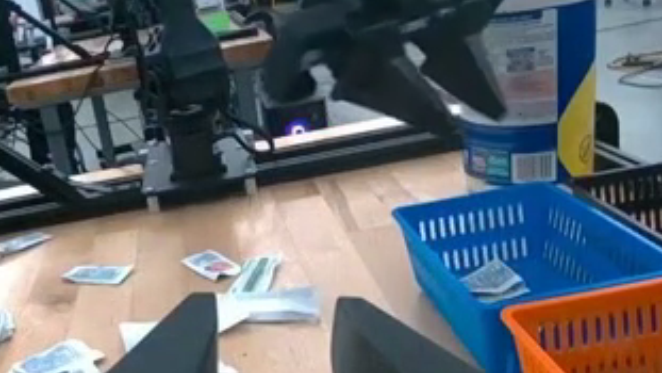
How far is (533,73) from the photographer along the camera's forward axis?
55.4cm

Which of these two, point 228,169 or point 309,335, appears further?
point 228,169

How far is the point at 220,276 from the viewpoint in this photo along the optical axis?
0.55 metres

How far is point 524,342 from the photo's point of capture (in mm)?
338

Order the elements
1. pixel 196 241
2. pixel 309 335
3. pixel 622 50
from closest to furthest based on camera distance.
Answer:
pixel 309 335, pixel 196 241, pixel 622 50

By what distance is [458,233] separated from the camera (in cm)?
51.5

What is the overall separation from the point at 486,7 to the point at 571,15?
0.10m

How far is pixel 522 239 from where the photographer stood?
52.6cm

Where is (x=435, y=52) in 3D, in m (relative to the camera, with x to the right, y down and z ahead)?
(0.066, -0.088, 0.480)

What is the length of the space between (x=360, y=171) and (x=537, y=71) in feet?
0.81

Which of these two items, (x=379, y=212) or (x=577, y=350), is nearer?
(x=577, y=350)

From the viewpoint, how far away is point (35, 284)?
0.57 metres

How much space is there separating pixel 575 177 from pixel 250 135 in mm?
381

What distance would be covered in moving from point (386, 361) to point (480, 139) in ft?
1.71

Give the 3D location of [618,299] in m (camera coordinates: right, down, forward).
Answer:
(0.142, 0.058, 0.372)

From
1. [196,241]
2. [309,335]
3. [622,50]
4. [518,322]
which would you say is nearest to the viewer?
[518,322]

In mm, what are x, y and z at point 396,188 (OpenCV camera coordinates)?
(61, 3, 695)

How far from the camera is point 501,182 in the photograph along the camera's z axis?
0.59 m

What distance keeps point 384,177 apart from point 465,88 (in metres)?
0.26

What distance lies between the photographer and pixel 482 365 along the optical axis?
1.318 ft

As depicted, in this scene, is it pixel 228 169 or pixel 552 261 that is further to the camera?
pixel 228 169

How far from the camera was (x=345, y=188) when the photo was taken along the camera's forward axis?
2.342ft

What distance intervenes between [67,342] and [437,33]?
332 mm
